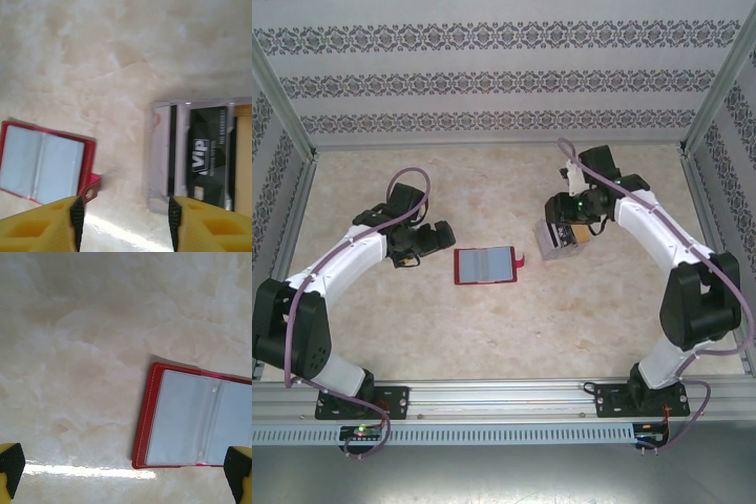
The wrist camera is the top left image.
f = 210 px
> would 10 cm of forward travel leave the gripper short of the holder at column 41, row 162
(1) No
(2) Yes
2
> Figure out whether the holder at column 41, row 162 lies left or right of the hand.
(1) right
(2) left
2
